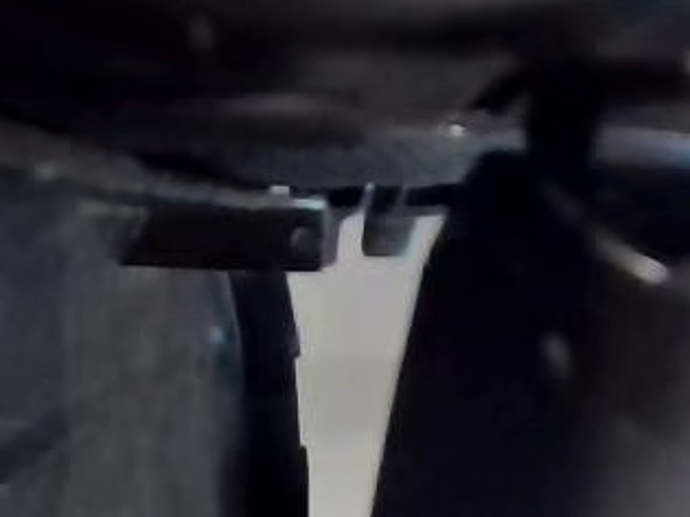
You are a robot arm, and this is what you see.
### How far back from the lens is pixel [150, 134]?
2.5 in

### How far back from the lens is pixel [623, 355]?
1.8 in

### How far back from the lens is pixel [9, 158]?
2.6 in

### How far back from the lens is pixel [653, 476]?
1.9 in

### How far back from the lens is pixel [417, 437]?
2.4 in

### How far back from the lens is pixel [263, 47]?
2.0 in

